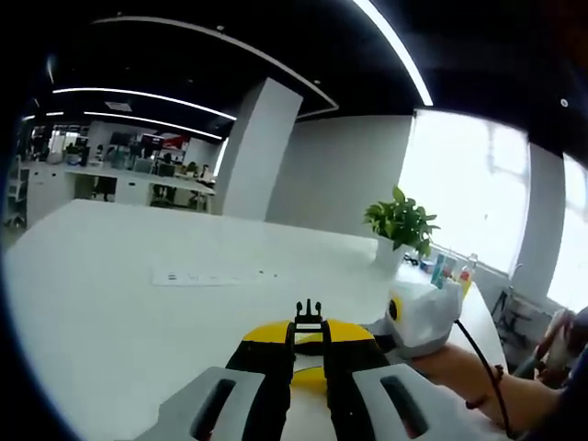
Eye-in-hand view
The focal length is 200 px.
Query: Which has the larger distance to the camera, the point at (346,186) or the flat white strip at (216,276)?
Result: The point at (346,186).
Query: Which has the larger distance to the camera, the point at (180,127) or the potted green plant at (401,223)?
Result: The point at (180,127).
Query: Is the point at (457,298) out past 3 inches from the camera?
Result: yep
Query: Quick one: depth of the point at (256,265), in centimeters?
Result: The camera is 45.6 centimeters from the point at (256,265).
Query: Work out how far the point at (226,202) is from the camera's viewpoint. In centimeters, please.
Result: I'd say 231.5 centimeters.
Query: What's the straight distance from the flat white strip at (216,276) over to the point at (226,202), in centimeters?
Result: 217.8 centimeters
